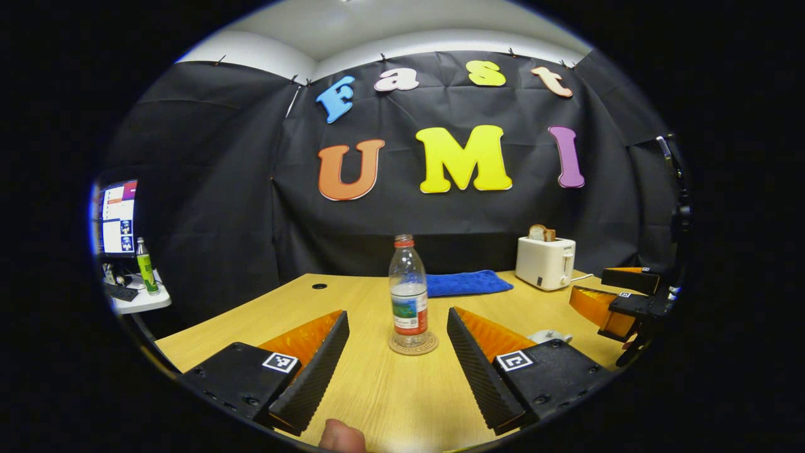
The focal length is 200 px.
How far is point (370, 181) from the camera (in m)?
0.752
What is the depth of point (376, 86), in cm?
75.7
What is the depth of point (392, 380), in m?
0.208
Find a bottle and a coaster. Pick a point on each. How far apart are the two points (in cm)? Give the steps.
Bottle: pixel (406, 269), depth ≈ 28.8 cm
Coaster: pixel (431, 341), depth ≈ 30.4 cm
Offset in the image plane ≈ 16.5 cm
Depth offset = 30.4 - 28.8 = 1.6 cm
Straight-line distance = sqrt(offset in the image plane^2 + depth offset^2) = sqrt(16.5^2 + 1.6^2) = 16.6 cm
